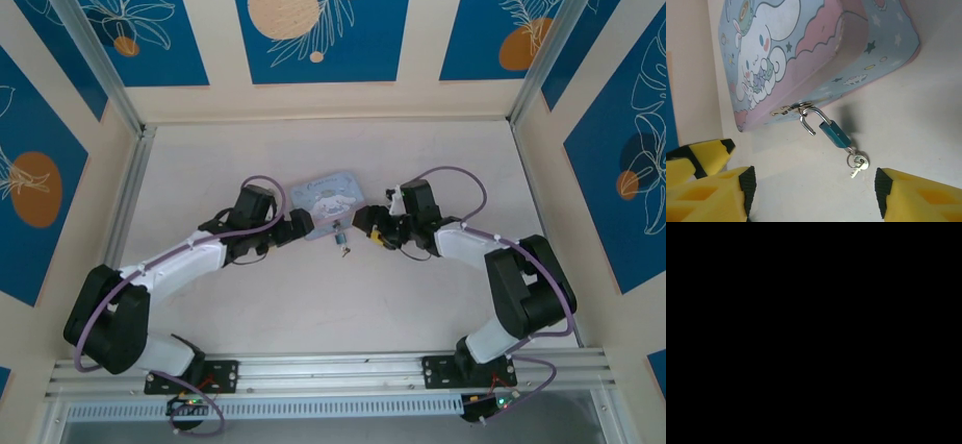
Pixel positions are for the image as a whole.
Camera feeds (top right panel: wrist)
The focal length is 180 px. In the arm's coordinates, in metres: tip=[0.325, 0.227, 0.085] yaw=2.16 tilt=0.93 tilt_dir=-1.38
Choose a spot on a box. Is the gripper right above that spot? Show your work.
Box: pixel (818, 51)
Where the gripper would land: (889, 146)
Error right in the image ~ 0.003 m
Error up in the image ~ 0.062 m
Image right, in the arm's axes = (cos(yaw), sin(yaw)) = (cos(2.16), sin(2.16)) = (-0.556, 0.831)
Image up, in the arm's axes = (-sin(yaw), cos(yaw)) = (-0.831, -0.556)
Move = error right * image right + error up * image up = 0.003 * (-0.556, 0.831) + 0.062 * (-0.831, -0.556) = (-0.053, -0.032) m
New position = tip + move = (0.325, 0.227) + (-0.053, -0.032) = (0.272, 0.195) m
Length of the move = sqrt((-0.053)**2 + (-0.032)**2) = 0.062 m
Lined up (within 0.02 m)? 0.062 >= 0.02, so no
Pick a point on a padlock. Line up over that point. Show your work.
Padlock: pixel (835, 133)
Where the gripper would land: (889, 146)
Error right in the image ~ -0.040 m
Error up in the image ~ 0.005 m
Image right, in the arm's axes = (cos(yaw), sin(yaw)) = (cos(2.16), sin(2.16)) = (-0.556, 0.831)
Image up, in the arm's axes = (-sin(yaw), cos(yaw)) = (-0.831, -0.556)
Move = error right * image right + error up * image up = -0.040 * (-0.556, 0.831) + 0.005 * (-0.831, -0.556) = (0.018, -0.036) m
New position = tip + move = (0.325, 0.227) + (0.018, -0.036) = (0.343, 0.191) m
Length of the move = sqrt(0.018**2 + (-0.036)**2) = 0.040 m
Lined up to begin with (within 0.02 m)? 0.040 >= 0.02, so no
